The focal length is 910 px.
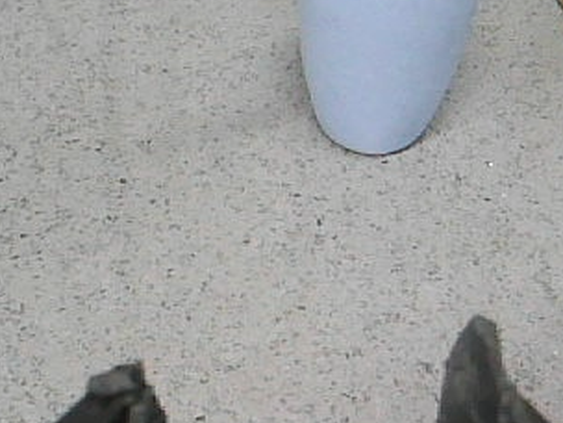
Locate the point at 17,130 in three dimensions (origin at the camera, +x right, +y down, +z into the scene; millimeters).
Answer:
(-122, -37, 428)

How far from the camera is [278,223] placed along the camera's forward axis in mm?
395

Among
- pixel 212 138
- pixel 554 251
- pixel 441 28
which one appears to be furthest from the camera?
pixel 212 138

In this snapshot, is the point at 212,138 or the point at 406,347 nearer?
the point at 406,347

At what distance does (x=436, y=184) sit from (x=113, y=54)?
17.5 cm

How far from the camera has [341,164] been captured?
41.6 centimetres

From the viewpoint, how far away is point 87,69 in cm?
45.4

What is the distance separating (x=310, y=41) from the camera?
0.376m

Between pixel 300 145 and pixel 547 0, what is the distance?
17.1 cm

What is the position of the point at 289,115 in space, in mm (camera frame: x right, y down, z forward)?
(4, -46, 434)

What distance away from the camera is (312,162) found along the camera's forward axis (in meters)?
0.417

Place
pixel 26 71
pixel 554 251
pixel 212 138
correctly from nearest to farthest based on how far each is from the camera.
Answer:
pixel 554 251, pixel 212 138, pixel 26 71

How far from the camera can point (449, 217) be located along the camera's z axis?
0.396m

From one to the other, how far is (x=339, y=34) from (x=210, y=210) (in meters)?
0.098

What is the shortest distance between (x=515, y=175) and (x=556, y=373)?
10.2 cm

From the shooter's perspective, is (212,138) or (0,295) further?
(212,138)

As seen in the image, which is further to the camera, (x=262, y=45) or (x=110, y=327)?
(x=262, y=45)

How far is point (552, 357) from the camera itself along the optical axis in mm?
354

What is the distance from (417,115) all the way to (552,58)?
0.107m

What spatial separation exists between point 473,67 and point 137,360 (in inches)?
8.87

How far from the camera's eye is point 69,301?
370 millimetres

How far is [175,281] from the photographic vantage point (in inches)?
14.80

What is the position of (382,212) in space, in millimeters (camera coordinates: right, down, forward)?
(45, 0, 398)
